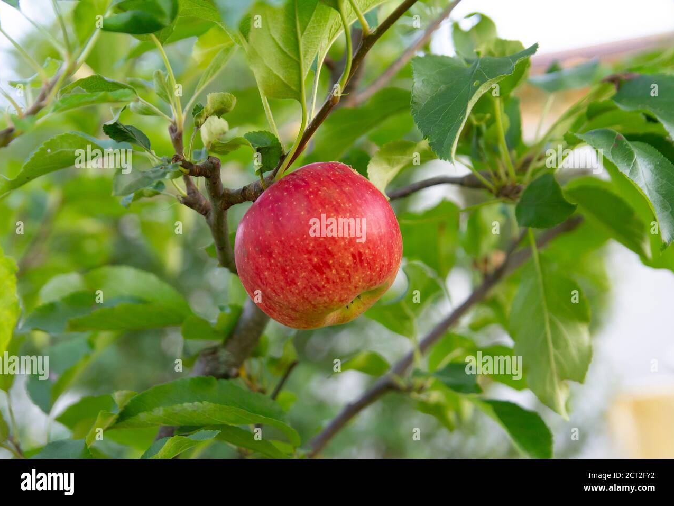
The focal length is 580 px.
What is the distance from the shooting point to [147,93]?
1.91 ft

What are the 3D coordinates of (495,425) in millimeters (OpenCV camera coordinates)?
(621, 676, 2292)

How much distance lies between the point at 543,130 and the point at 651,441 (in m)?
1.16

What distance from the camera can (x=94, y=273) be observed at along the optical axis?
55 centimetres

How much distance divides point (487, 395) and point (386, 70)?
176 centimetres

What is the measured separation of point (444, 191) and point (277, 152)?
5.93ft

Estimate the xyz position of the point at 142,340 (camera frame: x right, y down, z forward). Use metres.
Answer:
(-0.75, 0.34, 2.26)

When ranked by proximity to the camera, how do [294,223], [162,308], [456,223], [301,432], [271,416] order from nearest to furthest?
[294,223] < [271,416] < [162,308] < [456,223] < [301,432]

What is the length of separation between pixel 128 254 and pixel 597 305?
5.72ft

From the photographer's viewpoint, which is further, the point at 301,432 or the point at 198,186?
the point at 301,432

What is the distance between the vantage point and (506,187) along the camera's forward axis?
18.3 inches

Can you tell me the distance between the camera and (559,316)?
1.57 ft

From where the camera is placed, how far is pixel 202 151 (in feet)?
1.18

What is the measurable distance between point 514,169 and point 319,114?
242 millimetres

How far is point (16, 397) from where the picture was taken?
1619 millimetres

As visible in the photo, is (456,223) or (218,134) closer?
(218,134)

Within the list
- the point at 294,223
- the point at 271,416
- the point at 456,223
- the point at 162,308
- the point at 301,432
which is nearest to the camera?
the point at 294,223

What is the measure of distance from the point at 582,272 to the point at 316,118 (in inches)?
23.9

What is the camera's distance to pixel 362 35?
0.99 feet

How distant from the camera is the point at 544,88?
523 mm

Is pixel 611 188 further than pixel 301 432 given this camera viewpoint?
No

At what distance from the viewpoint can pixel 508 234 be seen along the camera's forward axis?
5.49 ft

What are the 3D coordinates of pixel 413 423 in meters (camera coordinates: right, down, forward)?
(0.30, 0.68, 2.32)
